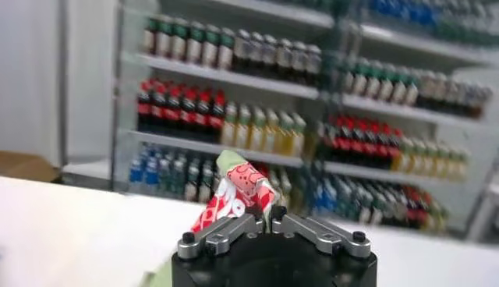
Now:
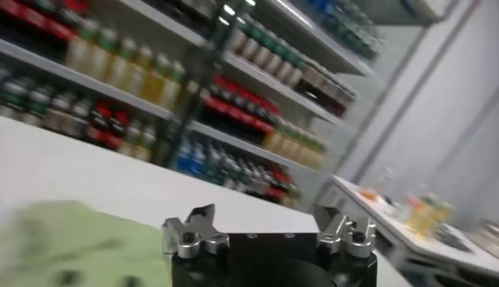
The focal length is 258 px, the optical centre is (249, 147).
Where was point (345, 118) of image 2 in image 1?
[483, 119]
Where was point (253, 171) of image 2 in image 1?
[387, 198]
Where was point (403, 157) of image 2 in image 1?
out of view
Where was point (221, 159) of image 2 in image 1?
[352, 191]
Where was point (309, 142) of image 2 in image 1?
[444, 155]
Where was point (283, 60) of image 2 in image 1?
[394, 84]
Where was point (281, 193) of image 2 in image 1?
[423, 214]
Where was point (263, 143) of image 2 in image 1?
[393, 168]
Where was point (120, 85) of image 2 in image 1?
[259, 148]
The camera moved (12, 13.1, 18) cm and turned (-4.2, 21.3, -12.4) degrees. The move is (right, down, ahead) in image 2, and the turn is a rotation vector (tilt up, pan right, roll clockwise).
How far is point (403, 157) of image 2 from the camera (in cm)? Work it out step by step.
In image 1: out of view, so can't triangulate
Estimated depth ≈ 287.3 cm
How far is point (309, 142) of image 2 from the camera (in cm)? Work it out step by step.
In image 1: (444, 155)
Lens distortion: small
Without the rotation = (444, 155) rotated by (4.2, -21.3, 12.4) degrees = (319, 162)
Parallax in y = 162 - 142 = 20 px
Pixels from centre = 162 - 147 = 15 px
Depth = (focal length * move down - pixels from centre * move ahead) / parallax = (258 * 13.1 - 15 * 18) / 20 = (3379.8 - 270) / 20 = 3109.8 / 20 = 155.5 cm
